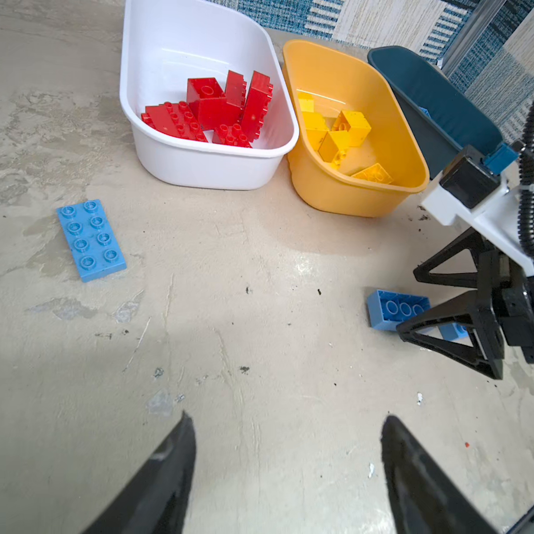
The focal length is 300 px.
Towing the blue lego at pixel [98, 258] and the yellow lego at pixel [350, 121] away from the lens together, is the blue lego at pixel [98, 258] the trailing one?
yes
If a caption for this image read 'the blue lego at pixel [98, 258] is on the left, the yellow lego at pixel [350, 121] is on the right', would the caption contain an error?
no
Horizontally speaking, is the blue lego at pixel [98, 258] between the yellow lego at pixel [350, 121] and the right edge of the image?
no
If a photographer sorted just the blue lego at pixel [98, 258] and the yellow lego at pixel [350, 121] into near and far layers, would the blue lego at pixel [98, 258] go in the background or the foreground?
the foreground
